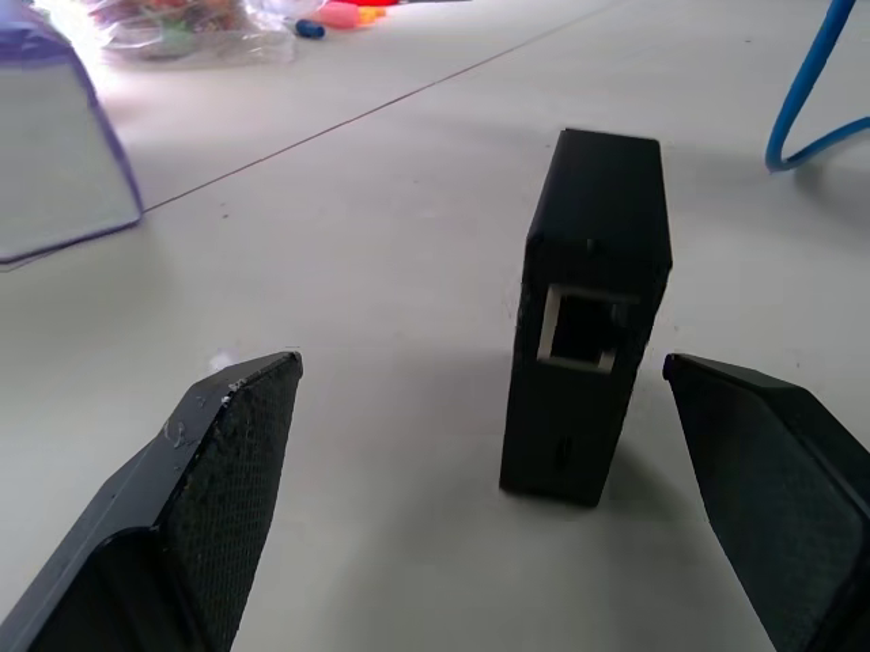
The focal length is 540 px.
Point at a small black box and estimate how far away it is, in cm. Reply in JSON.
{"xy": [596, 270], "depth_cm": 7.6}
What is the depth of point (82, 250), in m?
0.19
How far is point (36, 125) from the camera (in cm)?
17.9
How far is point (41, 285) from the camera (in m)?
0.17
